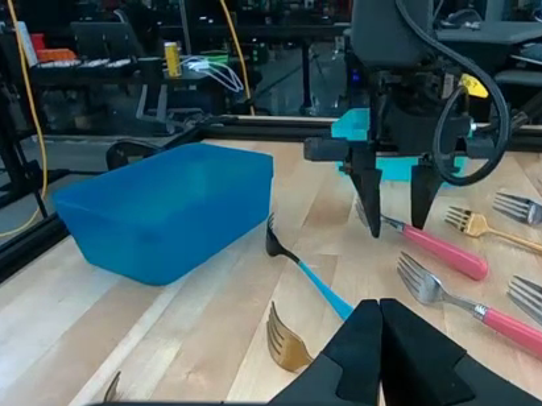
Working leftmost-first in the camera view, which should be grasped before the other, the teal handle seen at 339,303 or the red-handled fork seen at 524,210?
the teal handle
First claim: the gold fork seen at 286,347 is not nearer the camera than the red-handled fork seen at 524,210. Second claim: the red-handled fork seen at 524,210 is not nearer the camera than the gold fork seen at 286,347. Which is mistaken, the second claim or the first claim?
the first claim
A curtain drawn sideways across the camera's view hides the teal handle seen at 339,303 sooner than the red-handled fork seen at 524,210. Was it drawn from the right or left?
left
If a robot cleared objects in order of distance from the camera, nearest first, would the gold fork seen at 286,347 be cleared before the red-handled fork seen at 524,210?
yes
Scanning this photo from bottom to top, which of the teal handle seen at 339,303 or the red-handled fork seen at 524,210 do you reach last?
the red-handled fork
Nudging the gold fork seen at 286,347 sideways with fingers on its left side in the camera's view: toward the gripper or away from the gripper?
toward the gripper
